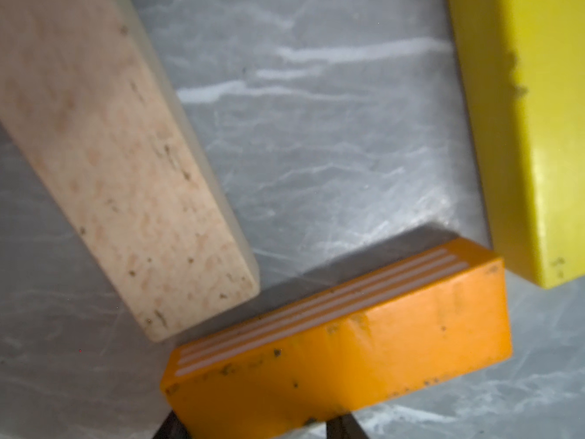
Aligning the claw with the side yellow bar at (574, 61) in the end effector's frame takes 5.8 centimeters right and 9.2 centimeters up.
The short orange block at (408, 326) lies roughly 5.4 centimeters from the fingertips.
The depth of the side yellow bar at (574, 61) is 5.4 centimeters.
